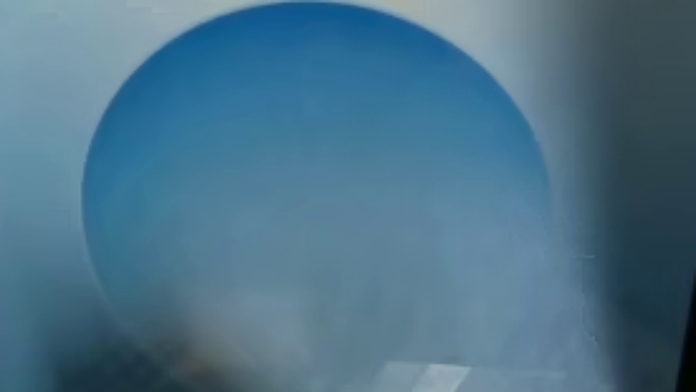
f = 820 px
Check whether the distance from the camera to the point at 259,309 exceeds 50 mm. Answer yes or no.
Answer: yes
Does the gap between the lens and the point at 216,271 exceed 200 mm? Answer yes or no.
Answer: no
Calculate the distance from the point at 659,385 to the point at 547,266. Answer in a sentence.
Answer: The Euclidean distance from the point at 659,385 to the point at 547,266 measures 18 mm.
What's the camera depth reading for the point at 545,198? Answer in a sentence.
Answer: The z-distance from the camera to the point at 545,198 is 78 mm.
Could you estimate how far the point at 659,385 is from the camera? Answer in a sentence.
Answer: The image puts the point at 659,385 at a depth of 85 mm.
